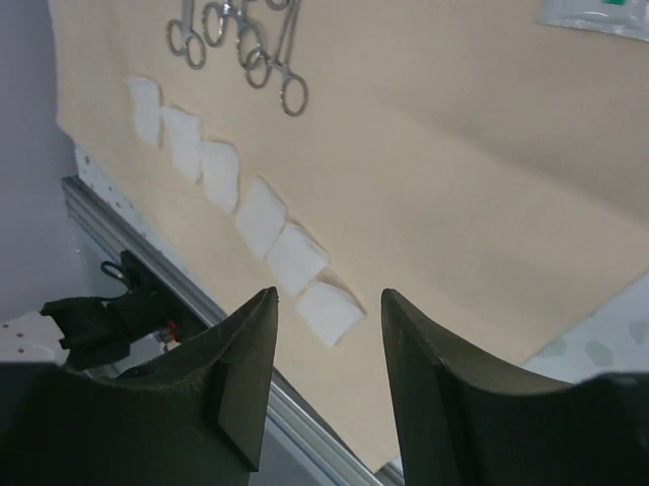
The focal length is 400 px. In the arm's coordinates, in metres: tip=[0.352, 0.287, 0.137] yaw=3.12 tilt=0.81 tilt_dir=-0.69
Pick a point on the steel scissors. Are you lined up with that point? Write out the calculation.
Steel scissors: at (274, 61)
Spot straight below the gripper: (460, 216)
Gap right in the picture ~ -0.147 m
Gap up in the picture ~ 0.086 m
Picture right, in the arm's axes = (cos(yaw), sin(yaw)) = (cos(3.12), sin(3.12)) = (-1.000, 0.022)
Picture up, in the arm's axes = (-sin(yaw), cos(yaw)) = (-0.022, -1.000)
Move = gap right * picture right + gap up * picture up = -0.147 * (-1.000, 0.022) + 0.086 * (-0.022, -1.000) = (0.145, -0.089) m
Target = tip + move = (0.352, 0.287) + (0.145, -0.089) = (0.497, 0.198) m
Distance to move = sqrt(0.145**2 + (-0.089)**2) = 0.170 m
Lined up (within 0.02 m)? 0.170 >= 0.02, so no
